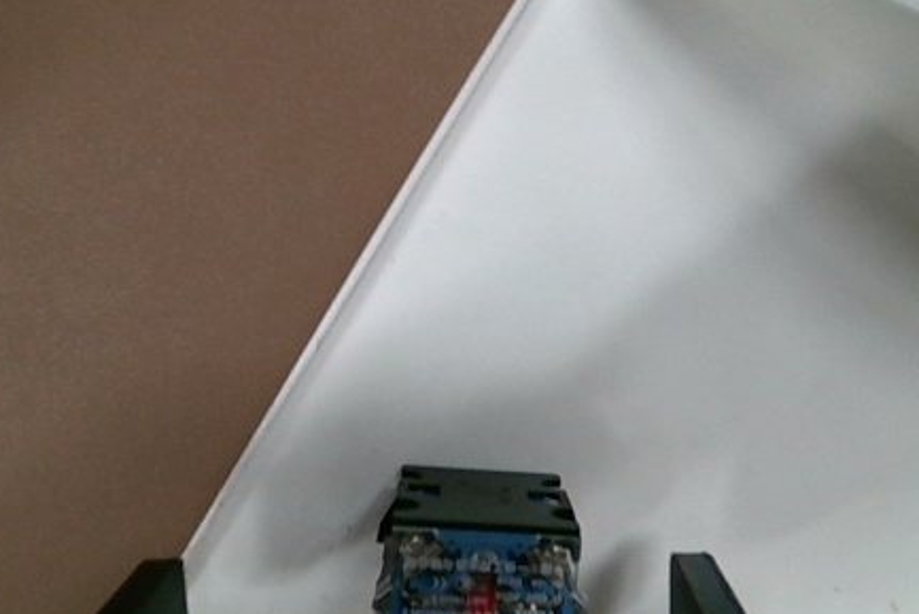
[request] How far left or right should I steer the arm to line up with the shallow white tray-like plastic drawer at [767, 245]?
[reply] Right: 0.067 m.
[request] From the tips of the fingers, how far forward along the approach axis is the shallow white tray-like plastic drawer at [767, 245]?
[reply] 0.006 m.
